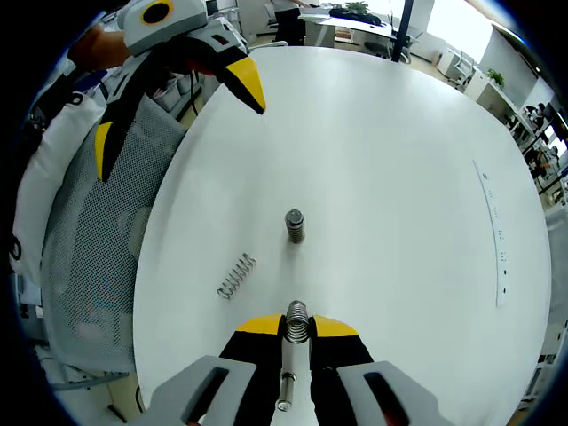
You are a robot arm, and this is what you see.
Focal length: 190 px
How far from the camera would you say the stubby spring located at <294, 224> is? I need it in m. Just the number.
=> 0.148
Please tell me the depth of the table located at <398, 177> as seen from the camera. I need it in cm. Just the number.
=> 22.3
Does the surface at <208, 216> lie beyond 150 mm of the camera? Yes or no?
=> yes
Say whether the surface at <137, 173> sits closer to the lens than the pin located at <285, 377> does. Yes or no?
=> no
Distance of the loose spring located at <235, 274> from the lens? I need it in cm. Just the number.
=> 19.0
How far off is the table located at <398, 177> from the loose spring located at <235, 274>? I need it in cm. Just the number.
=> 24.0
